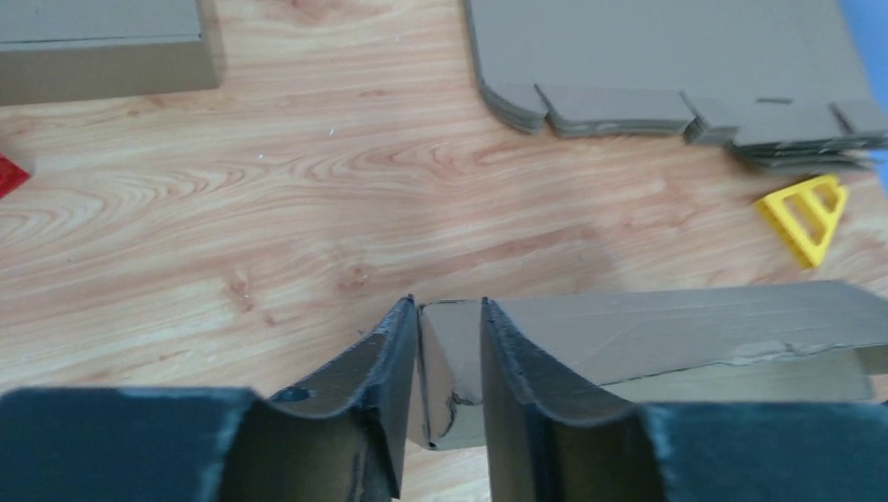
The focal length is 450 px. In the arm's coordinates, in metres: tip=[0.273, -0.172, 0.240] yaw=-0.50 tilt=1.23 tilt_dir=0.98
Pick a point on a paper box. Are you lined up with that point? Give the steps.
Paper box: pixel (753, 342)
Spot straight below the gripper: (425, 326)
Offset right in the picture ≈ 0.144 m
Offset up in the picture ≈ -0.003 m
Picture right, in the arm's axes = (cos(yaw), sin(yaw)) = (cos(-0.50), sin(-0.50)) = (0.878, -0.479)
Picture up, in the arm's axes = (-sin(yaw), cos(yaw)) = (0.479, 0.878)
Move = offset right × picture right + offset up × picture up = 0.144 × (0.878, -0.479) + (-0.003) × (0.479, 0.878) = (0.125, -0.072) m
Target = tip + move = (0.273, -0.172) + (0.125, -0.072) = (0.398, -0.244) m
Length of the move = √(0.125² + (-0.072)²) = 0.144 m
Lined up (within 0.02 m)? 0.144 ≥ 0.02, so no
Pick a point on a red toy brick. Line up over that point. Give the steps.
Red toy brick: pixel (14, 175)
Spot straight below the gripper: (425, 326)
Offset right in the picture ≈ -0.267 m
Offset up in the picture ≈ 0.122 m
Picture right, in the arm's axes = (cos(yaw), sin(yaw)) = (cos(-0.50), sin(-0.50)) = (0.878, -0.479)
Picture up, in the arm's axes = (-sin(yaw), cos(yaw)) = (0.479, 0.878)
Move = offset right × picture right + offset up × picture up = -0.267 × (0.878, -0.479) + 0.122 × (0.479, 0.878) = (-0.176, 0.235) m
Target = tip + move = (0.273, -0.172) + (-0.176, 0.235) = (0.097, 0.063) m
Length of the move = √((-0.176)² + 0.235²) = 0.294 m
Lined up before moving (within 0.02 m)? 0.294 ≥ 0.02, so no
